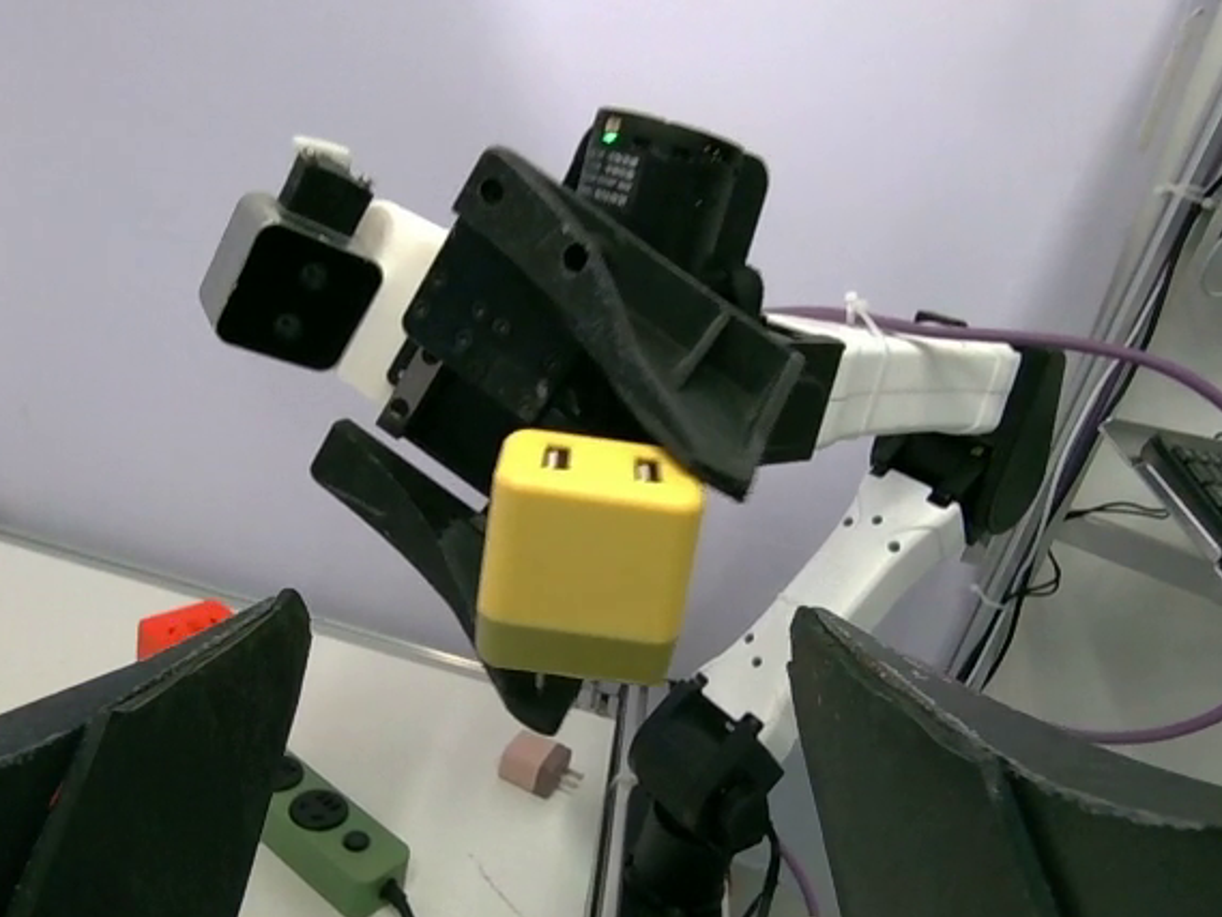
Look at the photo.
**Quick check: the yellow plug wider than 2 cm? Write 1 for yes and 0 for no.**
1

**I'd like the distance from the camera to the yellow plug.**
about 15.6 cm

